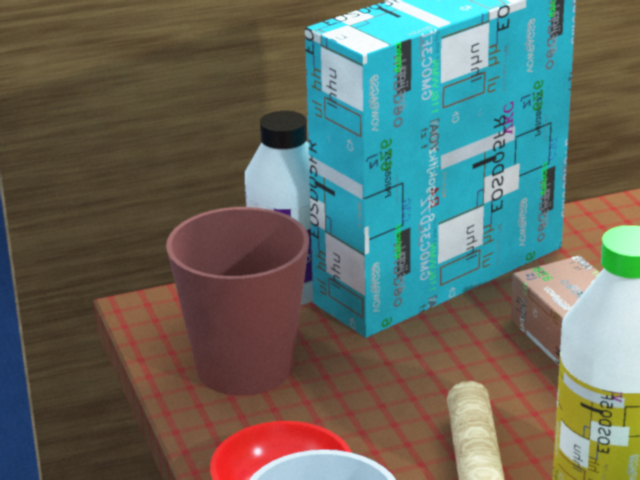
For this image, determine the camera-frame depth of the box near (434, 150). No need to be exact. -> 104 cm
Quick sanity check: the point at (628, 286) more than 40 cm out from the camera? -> yes
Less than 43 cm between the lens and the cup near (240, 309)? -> no
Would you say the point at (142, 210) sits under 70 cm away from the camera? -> no
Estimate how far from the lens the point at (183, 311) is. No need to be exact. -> 101 cm
